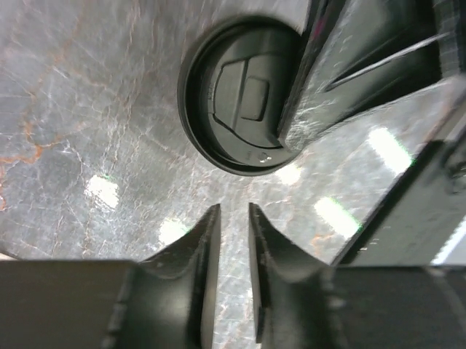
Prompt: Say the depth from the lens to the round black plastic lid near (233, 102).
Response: 0.142 metres

